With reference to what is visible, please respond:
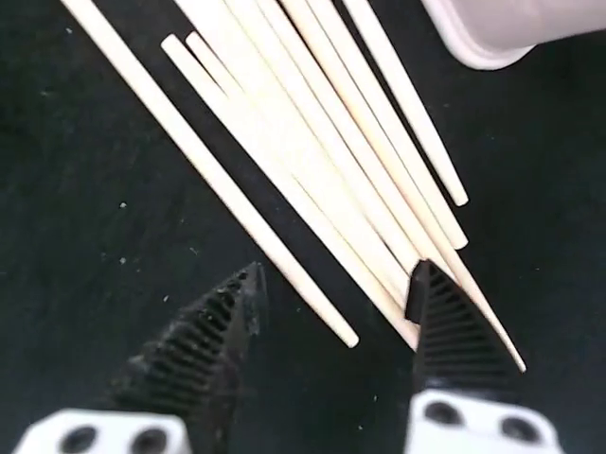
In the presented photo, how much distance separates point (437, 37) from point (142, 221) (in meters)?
0.11

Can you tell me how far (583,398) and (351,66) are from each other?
0.16 meters

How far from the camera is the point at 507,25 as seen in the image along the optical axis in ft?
0.39

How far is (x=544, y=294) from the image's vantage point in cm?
16.1

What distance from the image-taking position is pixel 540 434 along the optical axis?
0.226 feet

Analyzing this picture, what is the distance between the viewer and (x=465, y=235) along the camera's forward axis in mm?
150

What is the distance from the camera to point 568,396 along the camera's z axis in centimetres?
17.5

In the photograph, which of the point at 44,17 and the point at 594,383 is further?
the point at 594,383

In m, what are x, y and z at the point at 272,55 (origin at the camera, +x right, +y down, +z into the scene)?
(-0.007, -0.047, 0.123)

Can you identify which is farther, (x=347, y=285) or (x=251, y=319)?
(x=347, y=285)

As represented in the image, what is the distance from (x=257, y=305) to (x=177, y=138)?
0.174ft

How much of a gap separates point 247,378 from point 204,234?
51 millimetres

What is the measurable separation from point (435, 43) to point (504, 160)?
0.05 metres

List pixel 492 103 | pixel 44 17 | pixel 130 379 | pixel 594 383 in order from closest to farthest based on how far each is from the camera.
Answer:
pixel 130 379
pixel 44 17
pixel 492 103
pixel 594 383

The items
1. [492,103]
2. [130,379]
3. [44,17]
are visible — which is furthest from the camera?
[492,103]

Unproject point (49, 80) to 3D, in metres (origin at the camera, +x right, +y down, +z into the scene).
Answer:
(-0.066, -0.037, 0.115)

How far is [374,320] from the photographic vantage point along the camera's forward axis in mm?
148

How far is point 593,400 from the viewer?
17.9 cm

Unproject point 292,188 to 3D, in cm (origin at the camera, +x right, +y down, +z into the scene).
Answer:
(-0.2, -1.0, 13.2)

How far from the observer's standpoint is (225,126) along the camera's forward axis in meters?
0.13

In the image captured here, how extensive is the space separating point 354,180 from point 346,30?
1.73 inches

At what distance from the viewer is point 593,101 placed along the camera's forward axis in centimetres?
15.1

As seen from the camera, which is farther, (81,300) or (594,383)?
(594,383)
